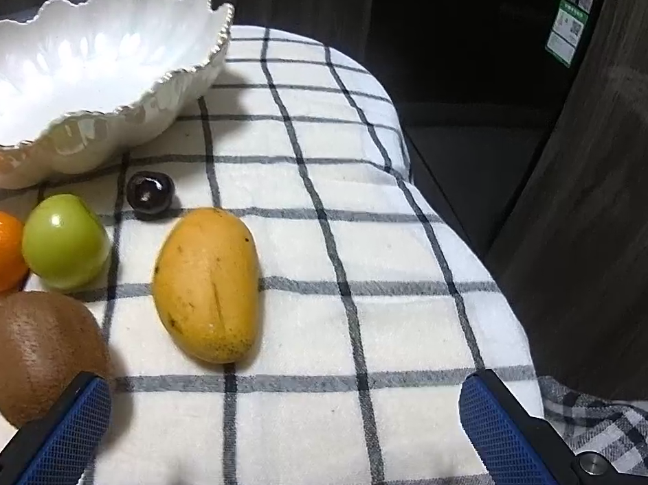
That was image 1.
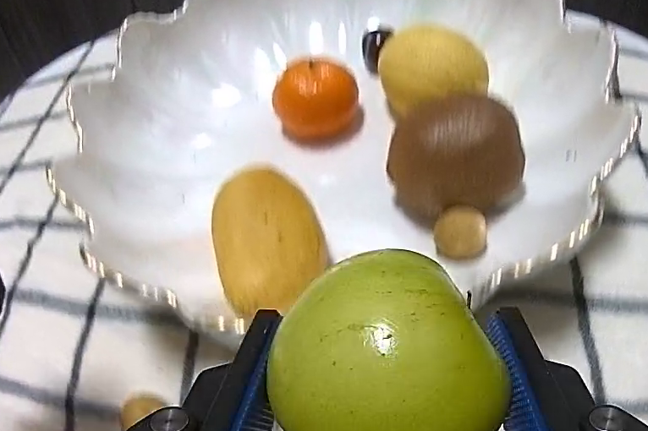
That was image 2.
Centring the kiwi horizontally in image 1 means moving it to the right.
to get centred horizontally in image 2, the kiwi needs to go left.
